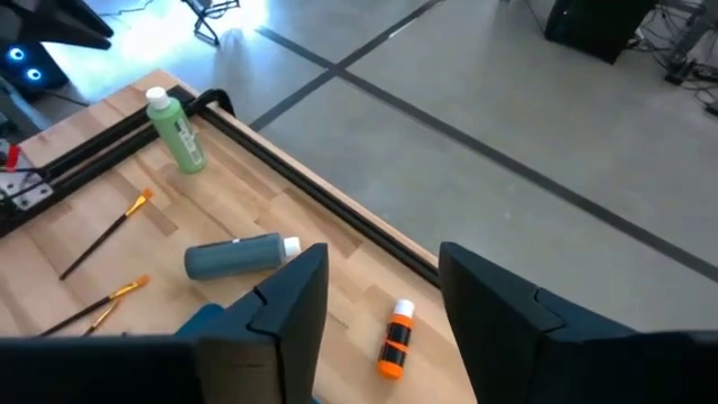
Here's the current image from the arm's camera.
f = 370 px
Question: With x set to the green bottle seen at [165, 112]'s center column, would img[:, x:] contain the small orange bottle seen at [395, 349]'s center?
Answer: yes

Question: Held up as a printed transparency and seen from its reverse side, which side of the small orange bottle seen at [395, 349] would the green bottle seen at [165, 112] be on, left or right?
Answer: right

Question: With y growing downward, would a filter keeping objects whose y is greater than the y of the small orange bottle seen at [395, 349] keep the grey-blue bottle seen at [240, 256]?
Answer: no

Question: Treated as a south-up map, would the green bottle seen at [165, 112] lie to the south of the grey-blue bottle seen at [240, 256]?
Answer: yes

